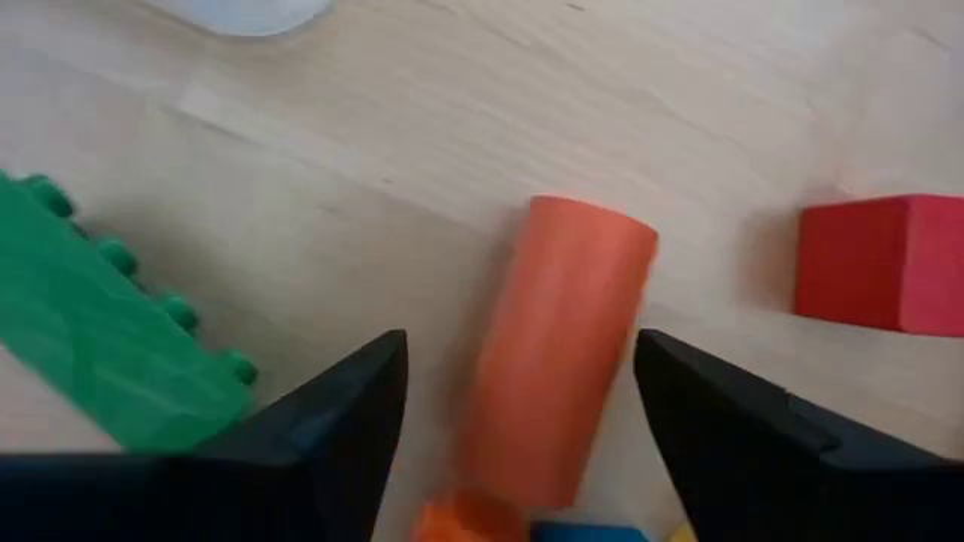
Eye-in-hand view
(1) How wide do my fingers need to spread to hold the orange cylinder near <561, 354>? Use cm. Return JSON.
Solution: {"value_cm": 2.7}
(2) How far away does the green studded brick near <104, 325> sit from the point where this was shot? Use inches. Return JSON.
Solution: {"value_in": 3.4}
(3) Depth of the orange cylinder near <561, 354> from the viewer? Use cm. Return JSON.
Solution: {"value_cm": 9.5}
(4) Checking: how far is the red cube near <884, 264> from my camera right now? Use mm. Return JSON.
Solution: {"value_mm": 105}
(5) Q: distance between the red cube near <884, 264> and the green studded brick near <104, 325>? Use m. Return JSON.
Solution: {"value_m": 0.156}
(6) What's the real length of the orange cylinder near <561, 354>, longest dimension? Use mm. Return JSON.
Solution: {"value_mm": 59}
